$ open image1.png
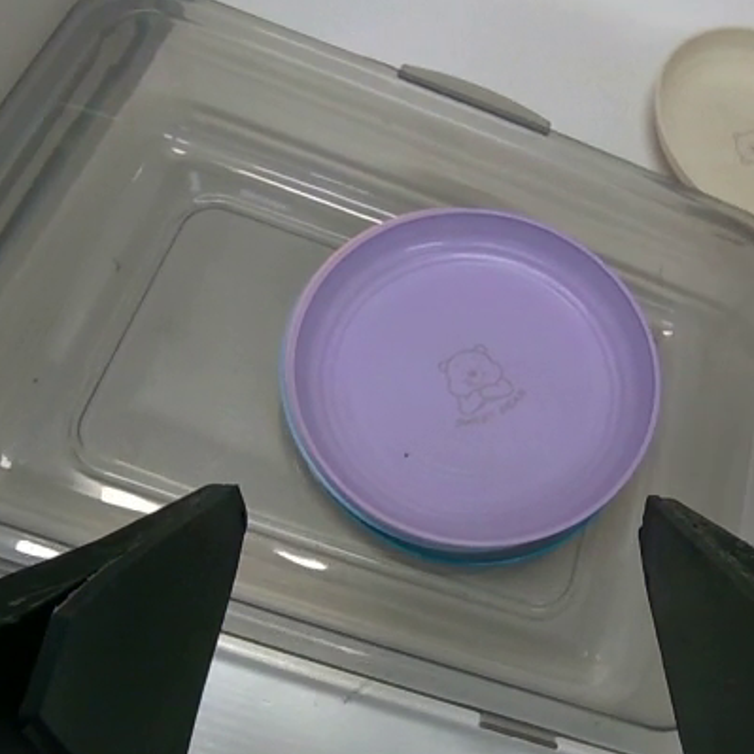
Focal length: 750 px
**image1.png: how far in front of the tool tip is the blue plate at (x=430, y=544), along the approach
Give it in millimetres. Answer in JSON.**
{"estimate_mm": 106}

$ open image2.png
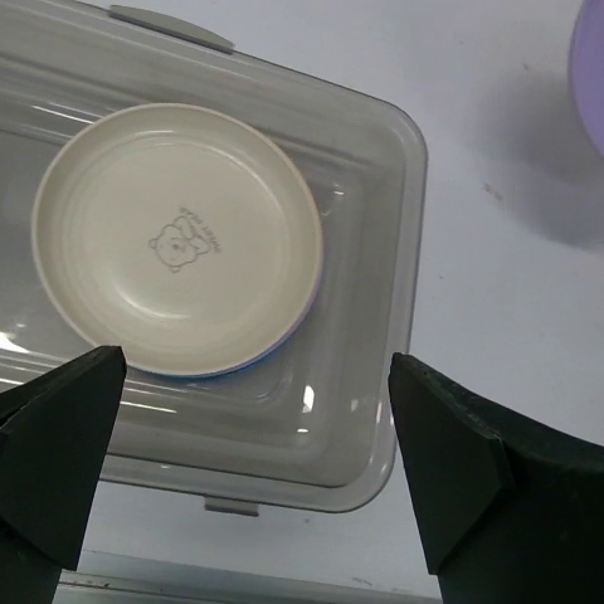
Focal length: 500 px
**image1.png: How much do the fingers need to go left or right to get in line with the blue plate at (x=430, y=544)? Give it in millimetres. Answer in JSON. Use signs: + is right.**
{"right_mm": -13}

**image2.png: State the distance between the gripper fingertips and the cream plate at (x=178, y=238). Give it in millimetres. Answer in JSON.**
{"estimate_mm": 238}

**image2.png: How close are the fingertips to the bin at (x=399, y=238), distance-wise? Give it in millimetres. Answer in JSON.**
{"estimate_mm": 253}

